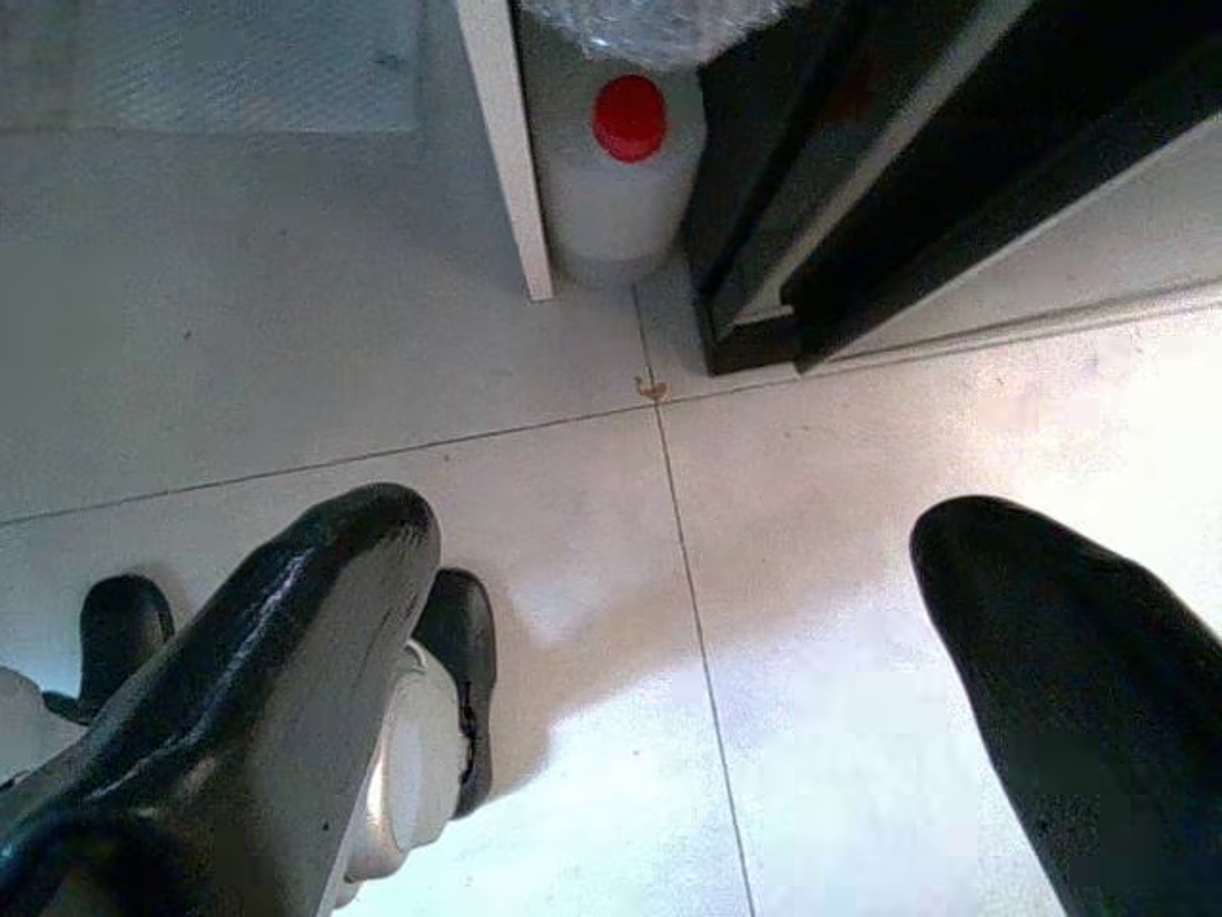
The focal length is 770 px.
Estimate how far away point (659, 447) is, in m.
0.672
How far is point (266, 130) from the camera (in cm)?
65.8
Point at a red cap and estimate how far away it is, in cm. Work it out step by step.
Location: (631, 106)
Opposite edges: (629, 75), (629, 161)
Apparent size = 161 − 75 = 86 px
Real size ≈ 4.9 cm
Distance from the camera = focal length × real size ÷ apparent size = 770 × 4.9 ÷ 86 = 43.9 cm
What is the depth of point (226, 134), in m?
0.657
